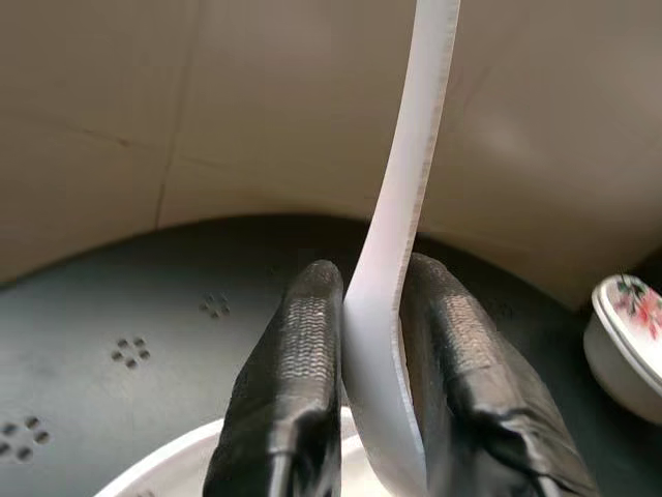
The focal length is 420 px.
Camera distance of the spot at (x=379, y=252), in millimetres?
Roughly 77 millimeters
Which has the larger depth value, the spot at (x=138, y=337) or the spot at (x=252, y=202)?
The spot at (x=252, y=202)
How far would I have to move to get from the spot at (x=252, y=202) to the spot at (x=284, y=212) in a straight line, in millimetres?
Roughly 30 millimeters
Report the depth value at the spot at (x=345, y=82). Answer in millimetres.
Roughly 302 millimeters
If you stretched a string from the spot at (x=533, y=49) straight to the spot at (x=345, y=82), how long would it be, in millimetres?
Roughly 142 millimeters
